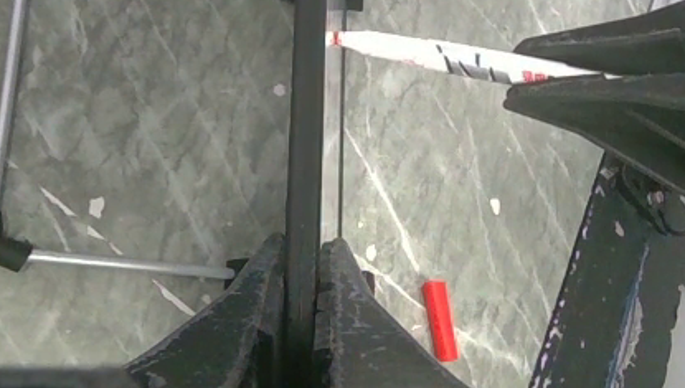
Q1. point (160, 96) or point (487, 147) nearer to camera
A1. point (160, 96)

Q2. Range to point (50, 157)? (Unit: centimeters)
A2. roughly 27.5 cm

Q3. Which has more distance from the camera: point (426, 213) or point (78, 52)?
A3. point (426, 213)

